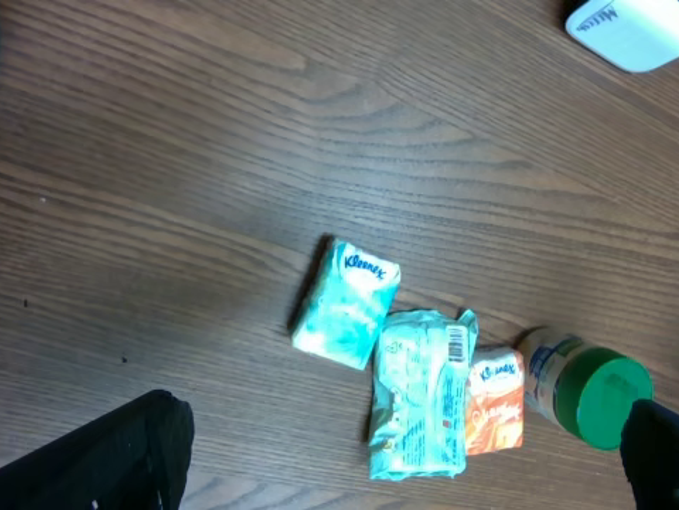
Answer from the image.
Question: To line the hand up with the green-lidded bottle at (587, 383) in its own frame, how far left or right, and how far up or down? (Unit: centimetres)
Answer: right 12.2 centimetres, then down 13.5 centimetres

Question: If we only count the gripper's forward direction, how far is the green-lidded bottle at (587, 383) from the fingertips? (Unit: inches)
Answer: ~6.4 inches

